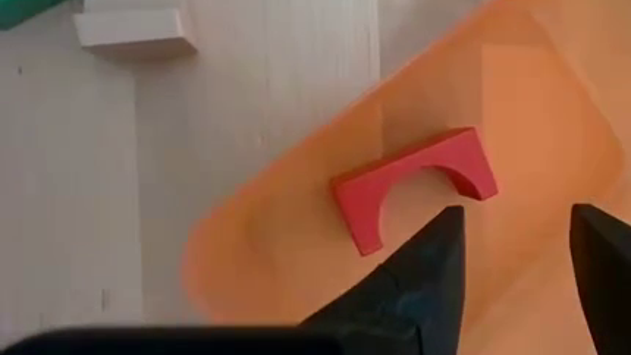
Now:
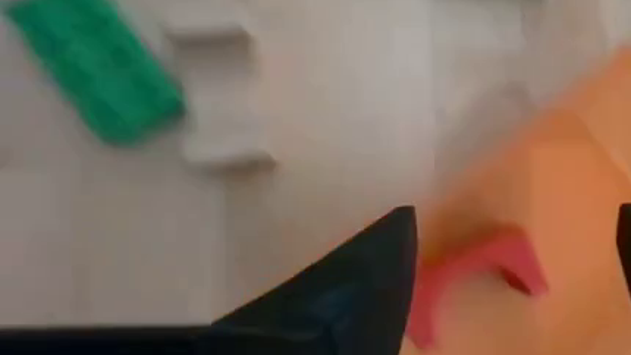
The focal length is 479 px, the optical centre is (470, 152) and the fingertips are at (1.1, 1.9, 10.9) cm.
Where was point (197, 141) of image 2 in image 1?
[94, 21]
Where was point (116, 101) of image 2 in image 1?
out of view
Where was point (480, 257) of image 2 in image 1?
[426, 157]
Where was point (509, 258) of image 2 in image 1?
[458, 162]
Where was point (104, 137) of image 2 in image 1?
out of view
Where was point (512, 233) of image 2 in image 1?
[462, 134]
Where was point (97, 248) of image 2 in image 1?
out of view
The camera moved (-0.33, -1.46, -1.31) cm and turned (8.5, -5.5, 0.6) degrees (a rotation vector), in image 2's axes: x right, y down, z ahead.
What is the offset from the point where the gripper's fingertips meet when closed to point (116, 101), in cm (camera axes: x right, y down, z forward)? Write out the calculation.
In image 1: out of view, so can't triangulate
Estimated depth ≈ 18.1 cm
Right of the camera = (x - centre x) * depth / focal length = (116 - 470) * 18.1 / 479 = -13.4 cm
Down from the camera = (y - centre y) * depth / focal length = (101 - 152) * 18.1 / 479 = -1.9 cm
Offset = (right, down, depth) - fingertips = (-13.4, -1.9, 18.1) - (1.1, 1.9, 10.9) = (-14.5, -3.8, 7.2) cm
Would closing now pinch that exact spot? no
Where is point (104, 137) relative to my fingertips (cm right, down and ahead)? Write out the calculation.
In image 1: out of view, so can't triangulate
Estimated depth ≈ 18.1 cm
Right of the camera ≈ -14.0 cm
Down from the camera ≈ -0.6 cm
Offset = (right, down, depth) - fingertips = (-14.0, -0.6, 18.1) - (1.1, 1.9, 10.9) = (-15.1, -2.5, 7.2) cm
Would closing now pinch that exact spot? no
